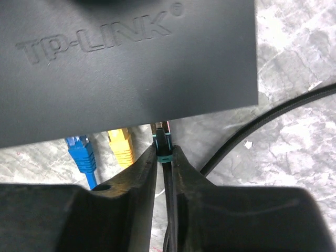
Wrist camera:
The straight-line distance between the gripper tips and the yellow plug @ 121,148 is 31 mm.
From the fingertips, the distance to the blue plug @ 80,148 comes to 57 mm.
